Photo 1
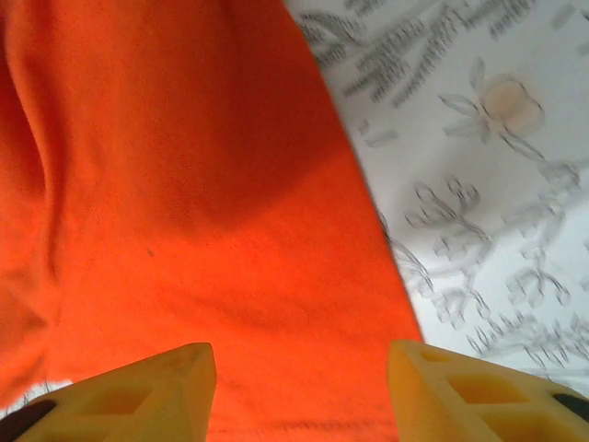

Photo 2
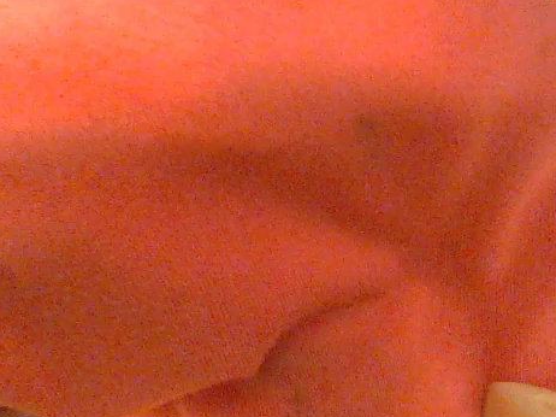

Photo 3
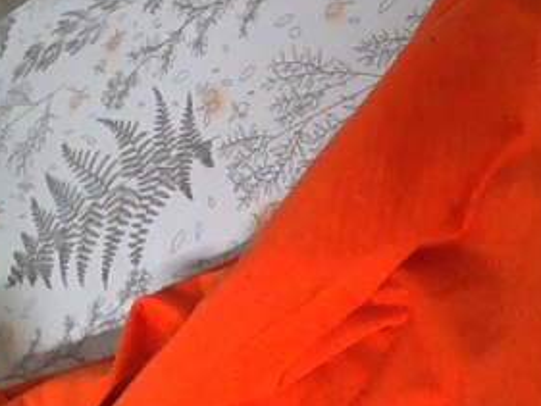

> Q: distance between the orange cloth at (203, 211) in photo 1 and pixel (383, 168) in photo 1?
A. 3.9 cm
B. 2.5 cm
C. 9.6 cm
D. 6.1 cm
D
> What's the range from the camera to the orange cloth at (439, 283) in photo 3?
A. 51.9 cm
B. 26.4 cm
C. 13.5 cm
B
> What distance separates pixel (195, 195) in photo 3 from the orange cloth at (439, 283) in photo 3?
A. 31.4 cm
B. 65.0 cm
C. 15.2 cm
C
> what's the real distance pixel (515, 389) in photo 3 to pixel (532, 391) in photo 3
0.5 cm
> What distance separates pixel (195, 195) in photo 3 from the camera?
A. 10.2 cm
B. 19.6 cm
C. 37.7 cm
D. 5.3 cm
C
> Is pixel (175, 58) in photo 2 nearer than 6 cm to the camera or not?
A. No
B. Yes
A
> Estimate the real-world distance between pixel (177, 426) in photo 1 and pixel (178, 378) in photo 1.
0.9 cm
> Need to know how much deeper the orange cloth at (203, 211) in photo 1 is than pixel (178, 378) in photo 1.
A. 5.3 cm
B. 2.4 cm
A
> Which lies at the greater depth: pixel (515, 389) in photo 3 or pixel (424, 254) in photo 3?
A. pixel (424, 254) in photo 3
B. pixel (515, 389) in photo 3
A
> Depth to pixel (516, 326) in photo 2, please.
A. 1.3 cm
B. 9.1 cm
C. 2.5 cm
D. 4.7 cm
B
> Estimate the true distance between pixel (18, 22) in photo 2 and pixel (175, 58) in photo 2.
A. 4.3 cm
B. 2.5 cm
B
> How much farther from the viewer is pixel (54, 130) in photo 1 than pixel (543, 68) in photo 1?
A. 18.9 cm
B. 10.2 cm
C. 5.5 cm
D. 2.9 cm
D
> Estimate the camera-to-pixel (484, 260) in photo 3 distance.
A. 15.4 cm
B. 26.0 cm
B
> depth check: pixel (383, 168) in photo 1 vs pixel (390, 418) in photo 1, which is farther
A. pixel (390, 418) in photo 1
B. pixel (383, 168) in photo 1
A
